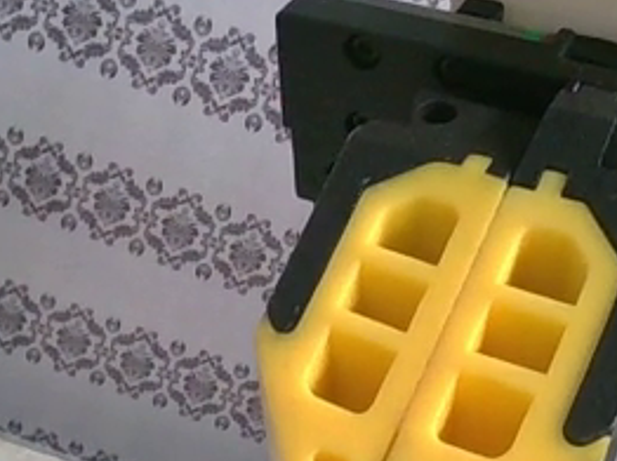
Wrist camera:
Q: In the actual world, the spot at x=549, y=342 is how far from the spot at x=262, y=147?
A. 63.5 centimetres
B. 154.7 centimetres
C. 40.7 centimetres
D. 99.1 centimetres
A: A.
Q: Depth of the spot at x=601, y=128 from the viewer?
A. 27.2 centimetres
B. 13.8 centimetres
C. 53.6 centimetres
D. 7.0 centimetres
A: B.
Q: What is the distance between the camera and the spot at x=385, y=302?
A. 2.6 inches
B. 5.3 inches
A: B.
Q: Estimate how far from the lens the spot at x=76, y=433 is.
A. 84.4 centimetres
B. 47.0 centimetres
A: A.
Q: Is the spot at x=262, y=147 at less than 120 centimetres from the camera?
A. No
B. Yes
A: B.
